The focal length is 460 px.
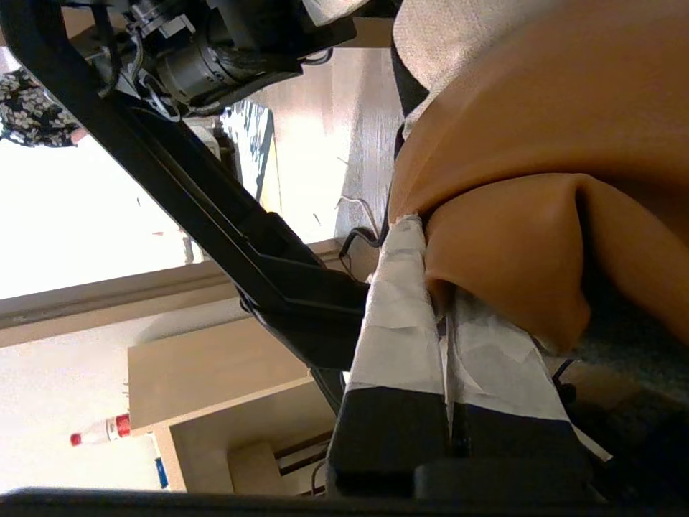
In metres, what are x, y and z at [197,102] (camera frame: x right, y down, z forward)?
(-0.121, -0.130, 0.399)

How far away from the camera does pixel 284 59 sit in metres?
0.341

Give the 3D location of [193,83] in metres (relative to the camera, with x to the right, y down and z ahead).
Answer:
(-0.121, -0.141, 0.386)

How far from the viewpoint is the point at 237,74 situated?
361mm

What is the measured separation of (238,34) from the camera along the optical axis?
32.7 centimetres

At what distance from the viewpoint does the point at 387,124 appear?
4.300ft

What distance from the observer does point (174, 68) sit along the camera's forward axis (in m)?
0.387

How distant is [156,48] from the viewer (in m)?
0.396

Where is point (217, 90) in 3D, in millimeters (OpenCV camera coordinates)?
(-102, -135, 386)

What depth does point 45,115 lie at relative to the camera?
295.5 centimetres

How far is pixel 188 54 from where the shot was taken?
37.6cm

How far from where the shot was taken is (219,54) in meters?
0.355
